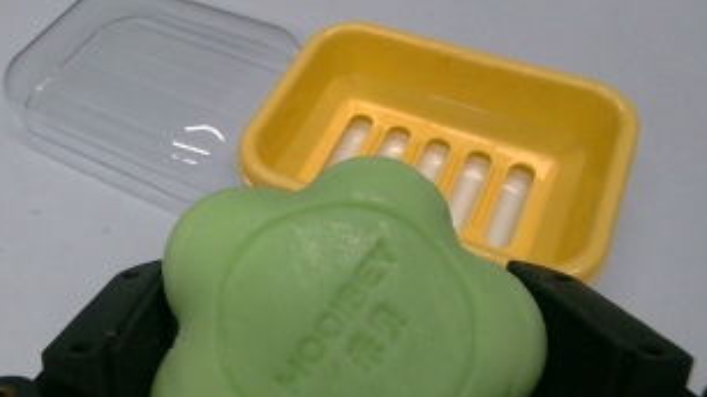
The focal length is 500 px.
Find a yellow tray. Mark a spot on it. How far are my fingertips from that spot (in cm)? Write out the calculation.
Where the fingertips would meet: at (334, 303), depth: about 11.2 cm
Yellow tray: at (514, 130), depth: about 20.5 cm
Forward = object depth - fingertip depth = 20.5 - 11.2 = 9.3 cm
Right of the fingertips: about 8.1 cm
Down from the fingertips: about -6.6 cm
Straight-line distance = sqrt(forward^2 + right^2 + down^2) = sqrt(9.3^2 + 8.1^2 + (-6.6)^2) = 14.0 cm
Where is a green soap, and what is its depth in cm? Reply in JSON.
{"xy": [359, 349], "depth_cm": 6.8}
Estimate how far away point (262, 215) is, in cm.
7.6
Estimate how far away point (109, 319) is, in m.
0.07
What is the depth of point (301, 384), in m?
0.07
